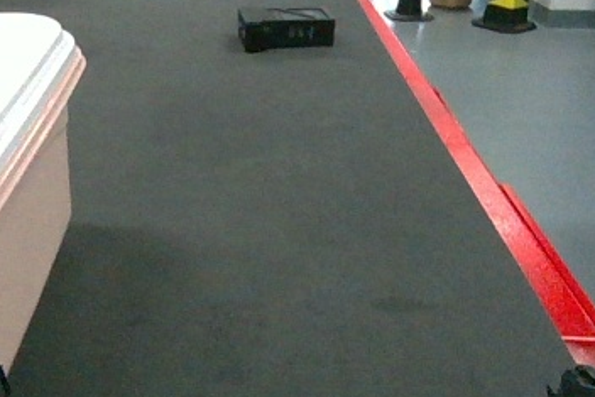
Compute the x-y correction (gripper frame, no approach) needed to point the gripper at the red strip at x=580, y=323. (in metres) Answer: Right by 0.237 m, then down by 0.213 m
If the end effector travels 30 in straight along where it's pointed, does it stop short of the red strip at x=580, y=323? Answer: No
